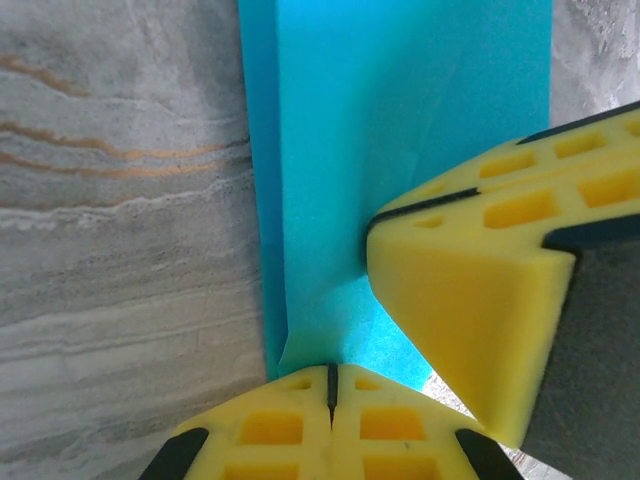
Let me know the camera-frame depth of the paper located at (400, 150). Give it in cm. 8.4 cm
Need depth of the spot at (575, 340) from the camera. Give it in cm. 4.8 cm
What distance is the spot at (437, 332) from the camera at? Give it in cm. 6.5 cm
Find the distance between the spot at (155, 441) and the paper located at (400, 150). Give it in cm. 7.5 cm
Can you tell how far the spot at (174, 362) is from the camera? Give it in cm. 7.0 cm
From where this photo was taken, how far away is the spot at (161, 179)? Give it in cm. 6.1 cm
